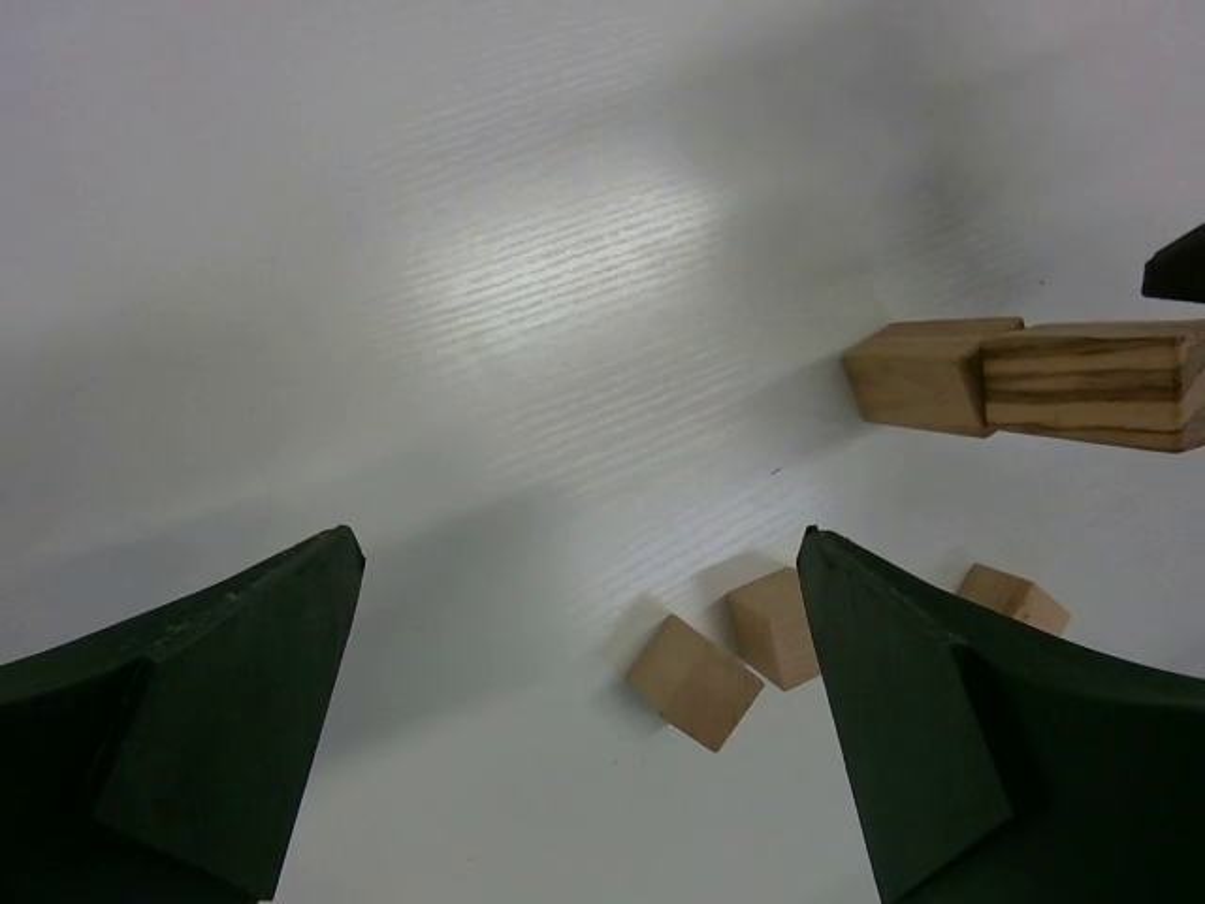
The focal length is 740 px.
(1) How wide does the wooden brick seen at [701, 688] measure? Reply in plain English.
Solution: 0.041 metres
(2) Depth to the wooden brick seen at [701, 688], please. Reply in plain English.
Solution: I'd estimate 0.248 metres.
